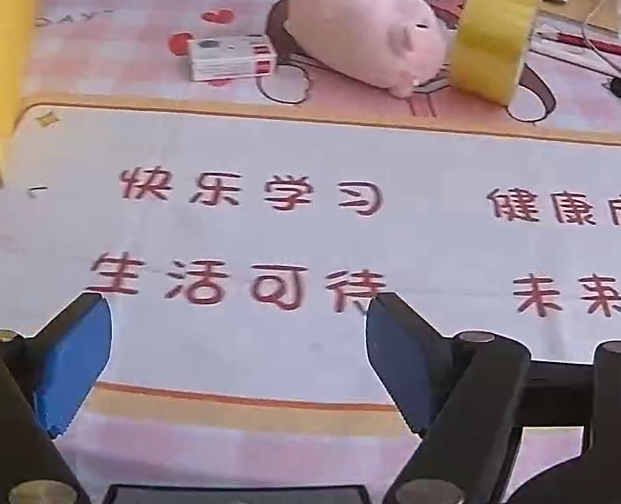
Tell me the distance between the spot at [241, 158] and the spot at [618, 453]. Give it in centimeters. Answer: 31.3
If you measured from the camera, would the spot at [618, 453] or the spot at [395, 40] be closer? Answer: spot at [618, 453]
Estimate how far from the lens the spot at [25, 452] is. Give it in centimeters. Answer: 6.3
